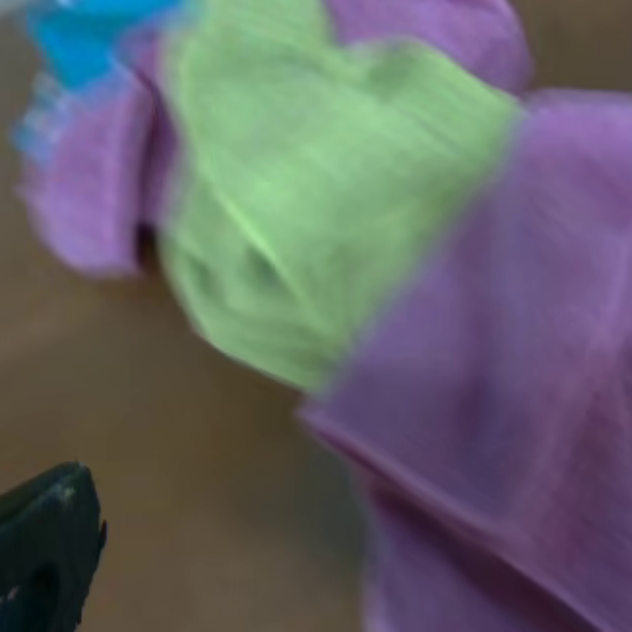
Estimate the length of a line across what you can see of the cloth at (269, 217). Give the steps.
Actual size ≈ 13.0 cm
Edge pixels: (205, 335), (365, 44)
Size in pixels = √((365 − 205)² + (335 − 44)²) = 332 px
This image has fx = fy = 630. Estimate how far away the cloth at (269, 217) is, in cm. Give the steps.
Depth = focal length × actual size ÷ size in pixels = 630 × 13.0 ÷ 332 = 24.7 cm
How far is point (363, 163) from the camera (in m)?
0.231
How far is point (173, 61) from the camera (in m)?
0.250
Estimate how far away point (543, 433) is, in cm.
16.5
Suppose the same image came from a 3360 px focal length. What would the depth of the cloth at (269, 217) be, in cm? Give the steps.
Depth = focal length × actual size ÷ size in pixels = 3360 × 13.0 ÷ 332 = 131.6 cm
